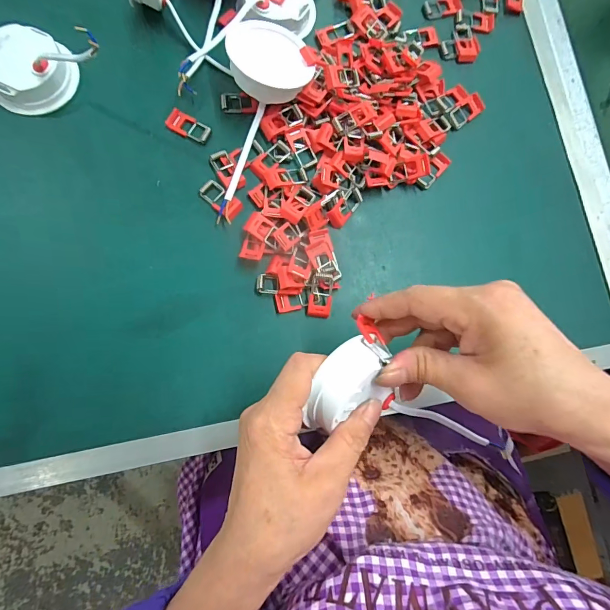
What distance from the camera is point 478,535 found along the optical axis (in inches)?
10.67

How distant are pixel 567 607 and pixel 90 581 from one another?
1142mm

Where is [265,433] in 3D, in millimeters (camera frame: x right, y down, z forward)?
(-21, 68, 197)

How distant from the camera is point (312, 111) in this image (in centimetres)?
32.4

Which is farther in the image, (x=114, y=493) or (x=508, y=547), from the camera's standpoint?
(x=114, y=493)

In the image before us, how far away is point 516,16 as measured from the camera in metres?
0.372

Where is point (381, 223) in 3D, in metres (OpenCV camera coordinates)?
(0.067, -0.073, 0.331)

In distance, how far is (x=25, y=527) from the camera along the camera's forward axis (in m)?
0.947

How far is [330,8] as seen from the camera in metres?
0.351

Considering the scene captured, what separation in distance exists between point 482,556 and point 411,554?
0.042m

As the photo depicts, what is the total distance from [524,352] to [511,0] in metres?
0.388

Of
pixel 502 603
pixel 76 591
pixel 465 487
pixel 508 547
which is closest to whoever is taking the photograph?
pixel 502 603

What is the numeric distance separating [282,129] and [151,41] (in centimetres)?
14.5

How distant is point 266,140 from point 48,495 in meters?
1.090

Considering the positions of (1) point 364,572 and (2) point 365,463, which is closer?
(1) point 364,572

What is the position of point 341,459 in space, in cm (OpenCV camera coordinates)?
(2.0, 8.5, 20.5)

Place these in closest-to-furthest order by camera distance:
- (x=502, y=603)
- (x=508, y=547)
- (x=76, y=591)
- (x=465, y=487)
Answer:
(x=502, y=603) < (x=508, y=547) < (x=465, y=487) < (x=76, y=591)

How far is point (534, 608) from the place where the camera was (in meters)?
0.187

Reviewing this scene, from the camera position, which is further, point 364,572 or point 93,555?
point 93,555

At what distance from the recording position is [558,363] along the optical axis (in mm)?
179

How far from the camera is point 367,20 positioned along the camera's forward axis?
0.343m

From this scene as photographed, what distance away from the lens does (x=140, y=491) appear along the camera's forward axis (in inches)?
38.32

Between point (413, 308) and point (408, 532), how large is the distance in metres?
0.172
